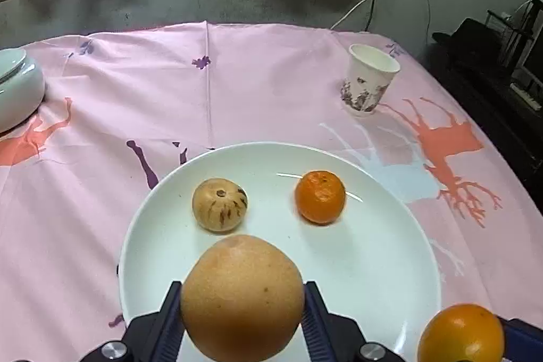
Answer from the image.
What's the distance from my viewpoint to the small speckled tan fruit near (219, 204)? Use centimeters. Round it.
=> 26 centimeters
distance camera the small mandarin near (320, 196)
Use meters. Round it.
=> 0.27 meters
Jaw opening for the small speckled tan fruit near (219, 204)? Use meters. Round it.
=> 0.04 meters
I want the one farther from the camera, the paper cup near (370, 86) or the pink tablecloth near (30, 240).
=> the paper cup
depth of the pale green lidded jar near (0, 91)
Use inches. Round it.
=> 12 inches
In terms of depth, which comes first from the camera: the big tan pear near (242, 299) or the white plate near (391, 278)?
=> the big tan pear
